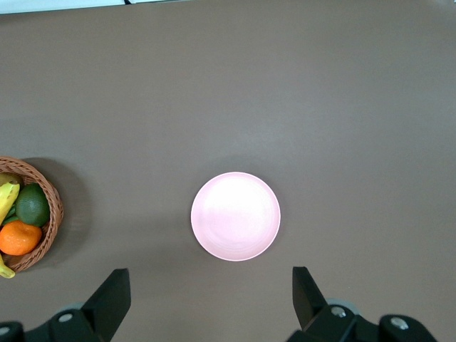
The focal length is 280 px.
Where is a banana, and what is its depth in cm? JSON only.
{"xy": [10, 189], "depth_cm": 53.2}
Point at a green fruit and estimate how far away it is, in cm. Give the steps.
Pixel: (32, 206)
Endpoints: (32, 183), (32, 224)
Apparent size = 224 - 183 = 41 px
Physical size ≈ 8.4 cm
Distance = focal length · physical size / apparent size = 280 · 8.4 / 41 = 57.4 cm
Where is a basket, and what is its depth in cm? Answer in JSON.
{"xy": [10, 165], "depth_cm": 56.1}
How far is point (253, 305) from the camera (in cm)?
63.1
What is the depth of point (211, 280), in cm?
62.9
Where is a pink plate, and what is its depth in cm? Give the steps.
Pixel: (235, 209)
Endpoints: (204, 185), (266, 247)
Apparent size = √((266 - 204)² + (247 - 185)²) = 88 px
Physical size ≈ 19.5 cm
Distance = focal length · physical size / apparent size = 280 · 19.5 / 88 = 62.0 cm
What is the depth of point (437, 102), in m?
0.630
